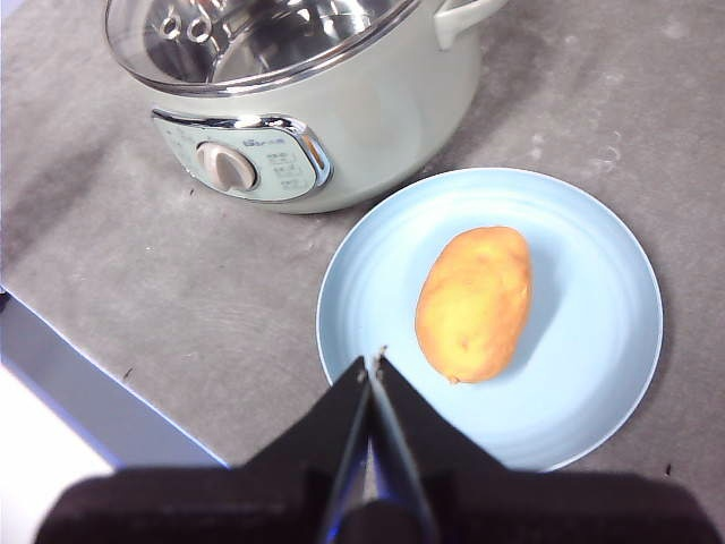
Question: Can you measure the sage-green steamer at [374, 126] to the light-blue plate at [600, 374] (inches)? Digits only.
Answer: 7.7

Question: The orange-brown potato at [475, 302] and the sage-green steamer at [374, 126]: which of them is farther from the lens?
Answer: sage-green steamer

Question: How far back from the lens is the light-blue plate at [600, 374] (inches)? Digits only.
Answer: 11.4

